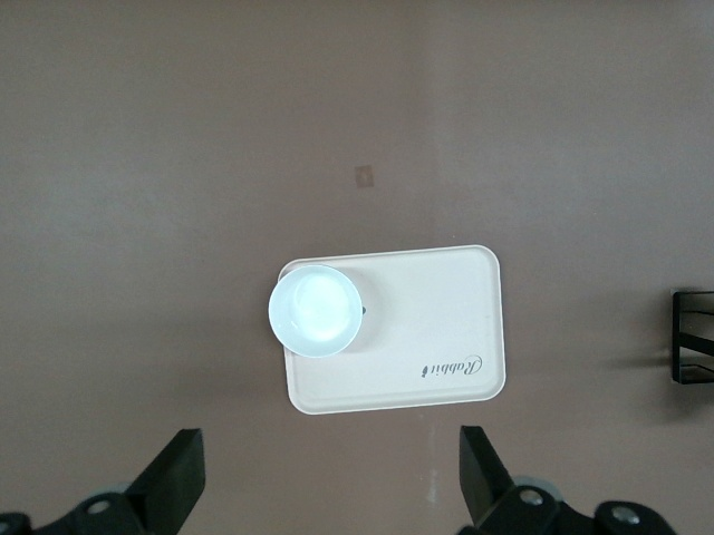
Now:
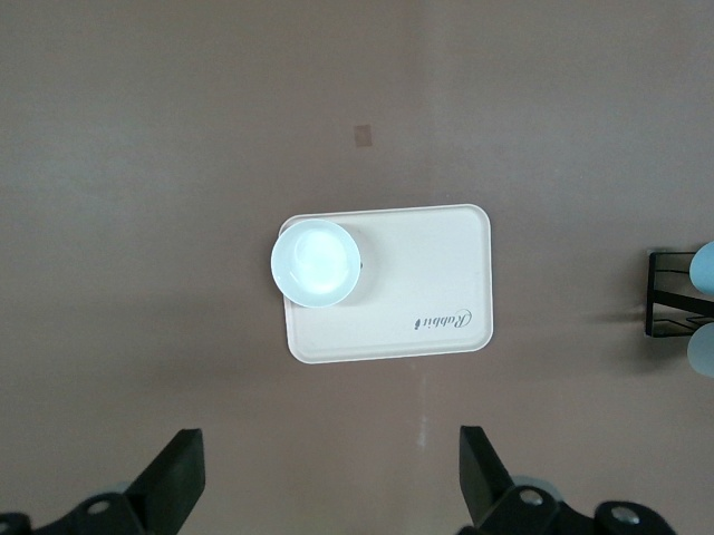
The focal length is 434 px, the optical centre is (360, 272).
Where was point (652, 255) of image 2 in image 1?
[675, 295]
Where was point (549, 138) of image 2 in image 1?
[559, 175]
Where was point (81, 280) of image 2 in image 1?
[78, 328]
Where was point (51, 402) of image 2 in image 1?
[44, 456]
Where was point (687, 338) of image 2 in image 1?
out of view
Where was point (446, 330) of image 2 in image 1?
[456, 377]
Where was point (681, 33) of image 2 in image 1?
[695, 64]
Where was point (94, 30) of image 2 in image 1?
[94, 79]
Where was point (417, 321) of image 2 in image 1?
[424, 368]
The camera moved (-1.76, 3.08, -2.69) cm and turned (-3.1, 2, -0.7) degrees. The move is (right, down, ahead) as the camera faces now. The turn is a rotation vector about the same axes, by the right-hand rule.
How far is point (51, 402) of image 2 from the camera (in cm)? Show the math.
Same point in image 1: (44, 456)
Lens distortion: small
Corrected for the turn = (44, 456) rotated by (3.1, -2, 0.7) degrees = (25, 429)
Shift in y = 429 − 402 = 27 px
Pixels from centre = 429 − 272 = 157 px
Depth = (focal length × move down − pixels from centre × move ahead) ÷ shift = (434 × 3.08 − 157 × (-2.69)) ÷ 27 = (1336.72 − (-422.33)) ÷ 27 = 1759.05 ÷ 27 = 65.1 cm
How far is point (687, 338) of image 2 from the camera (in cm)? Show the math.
Same point in image 1: out of view, so can't triangulate
Depth by eye ≈ 66.6 cm
